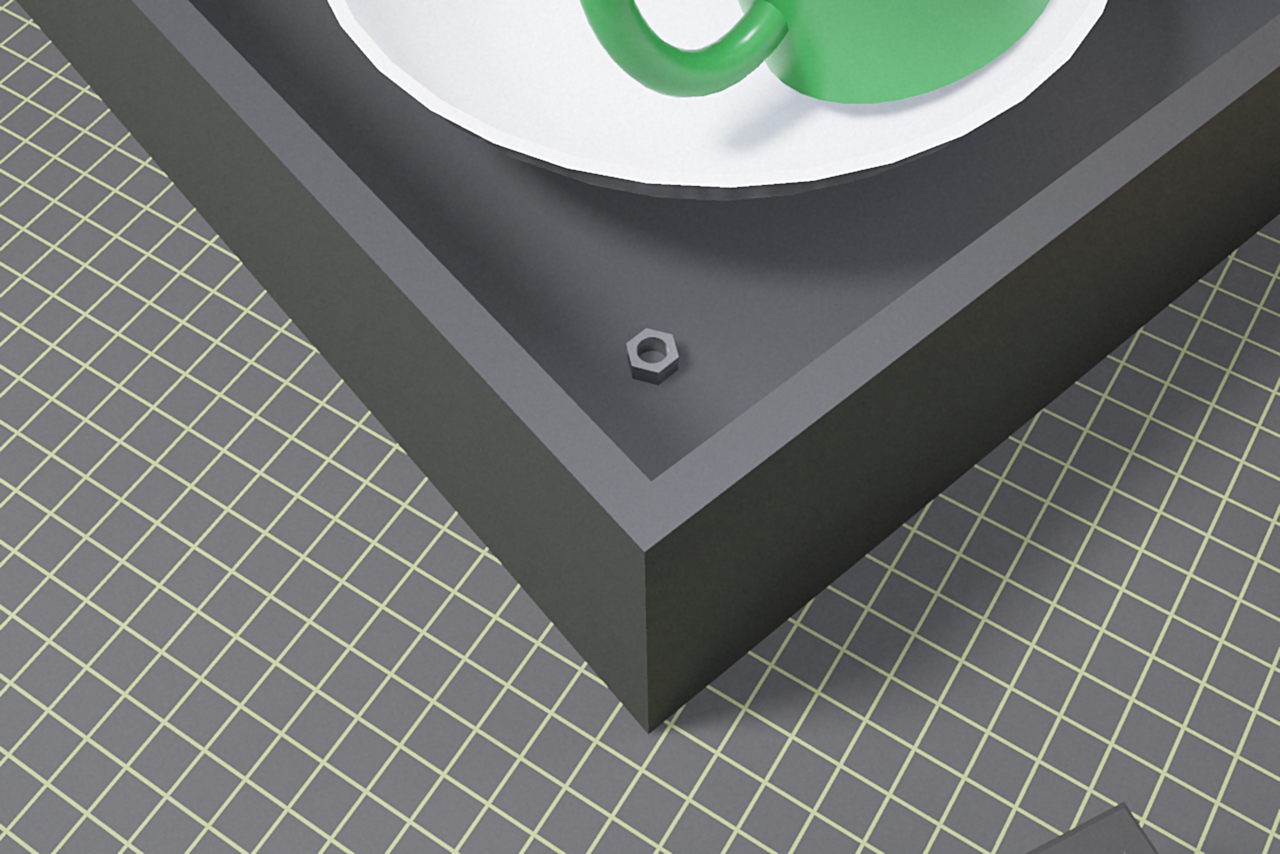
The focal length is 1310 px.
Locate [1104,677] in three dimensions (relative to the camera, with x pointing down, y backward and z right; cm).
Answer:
(4.5, -23.7, 8.4)

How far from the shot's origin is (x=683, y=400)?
265mm

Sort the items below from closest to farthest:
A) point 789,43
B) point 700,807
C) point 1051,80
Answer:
point 700,807
point 789,43
point 1051,80

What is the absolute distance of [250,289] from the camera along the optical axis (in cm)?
28.5

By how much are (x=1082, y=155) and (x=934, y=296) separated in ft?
0.43

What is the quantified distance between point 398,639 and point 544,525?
0.178ft

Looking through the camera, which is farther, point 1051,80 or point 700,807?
point 1051,80

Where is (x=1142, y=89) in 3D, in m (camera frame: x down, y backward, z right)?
(-0.079, -0.308, 0.118)

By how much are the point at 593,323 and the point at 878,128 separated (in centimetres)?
7.7

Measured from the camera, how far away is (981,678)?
23.7cm

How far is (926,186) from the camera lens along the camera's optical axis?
0.962 feet

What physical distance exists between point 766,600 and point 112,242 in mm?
170

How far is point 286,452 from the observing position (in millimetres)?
264

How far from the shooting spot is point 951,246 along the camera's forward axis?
0.28m

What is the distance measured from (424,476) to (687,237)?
78 mm

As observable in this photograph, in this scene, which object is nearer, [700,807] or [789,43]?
[700,807]

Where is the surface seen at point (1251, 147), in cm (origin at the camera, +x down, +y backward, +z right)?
(-5.0, -23.5, 11.0)

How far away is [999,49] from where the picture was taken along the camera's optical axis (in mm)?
278

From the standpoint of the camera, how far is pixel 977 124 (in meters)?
0.25

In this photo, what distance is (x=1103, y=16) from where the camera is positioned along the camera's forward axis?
1.051ft

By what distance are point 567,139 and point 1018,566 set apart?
132 millimetres

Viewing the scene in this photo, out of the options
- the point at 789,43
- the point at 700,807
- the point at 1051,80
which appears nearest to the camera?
the point at 700,807

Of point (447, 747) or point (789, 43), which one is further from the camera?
point (789, 43)
